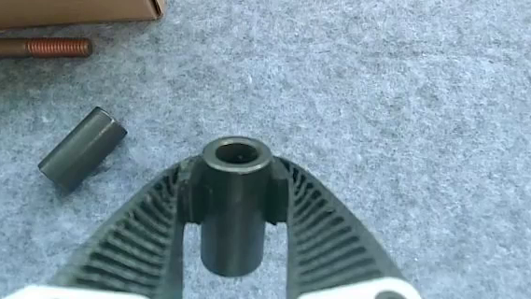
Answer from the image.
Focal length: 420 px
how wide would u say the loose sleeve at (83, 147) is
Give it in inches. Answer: 0.7 in
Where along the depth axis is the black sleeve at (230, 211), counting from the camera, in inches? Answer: 4.3 in
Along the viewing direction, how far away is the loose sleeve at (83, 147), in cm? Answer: 17.8 cm
